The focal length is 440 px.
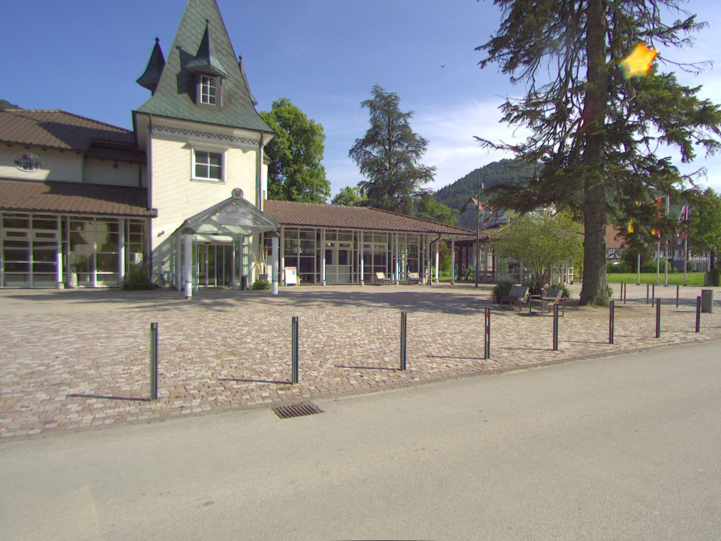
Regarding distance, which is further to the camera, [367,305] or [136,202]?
[136,202]

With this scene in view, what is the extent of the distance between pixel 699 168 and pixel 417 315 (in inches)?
381

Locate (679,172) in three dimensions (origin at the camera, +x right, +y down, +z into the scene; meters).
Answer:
(10.15, -2.99, 13.56)

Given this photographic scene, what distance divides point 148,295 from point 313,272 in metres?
11.2

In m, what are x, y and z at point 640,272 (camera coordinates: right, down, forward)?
(28.66, 0.14, 43.82)

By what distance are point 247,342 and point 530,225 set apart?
21.5 metres

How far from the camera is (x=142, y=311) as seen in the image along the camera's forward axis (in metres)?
12.3

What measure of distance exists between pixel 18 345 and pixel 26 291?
1194 cm

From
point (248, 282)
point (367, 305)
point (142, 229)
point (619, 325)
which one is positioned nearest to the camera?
point (619, 325)

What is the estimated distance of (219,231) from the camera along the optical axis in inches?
829

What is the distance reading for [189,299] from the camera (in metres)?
15.0

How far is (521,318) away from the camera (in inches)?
465

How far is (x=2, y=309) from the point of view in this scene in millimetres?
12329

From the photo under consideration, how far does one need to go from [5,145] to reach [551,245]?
28.7 metres

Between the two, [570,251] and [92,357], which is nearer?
[92,357]

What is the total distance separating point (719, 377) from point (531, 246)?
20.5 meters

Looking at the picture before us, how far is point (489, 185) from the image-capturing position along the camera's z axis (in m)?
17.9

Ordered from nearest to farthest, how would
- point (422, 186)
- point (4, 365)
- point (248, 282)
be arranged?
point (4, 365) < point (248, 282) < point (422, 186)

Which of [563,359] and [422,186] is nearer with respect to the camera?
[563,359]

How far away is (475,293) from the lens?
63.0 ft

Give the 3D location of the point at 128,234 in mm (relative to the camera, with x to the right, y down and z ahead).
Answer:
(-13401, -2025, 26662)

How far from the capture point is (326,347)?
8.17 m

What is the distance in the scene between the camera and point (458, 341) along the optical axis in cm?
874
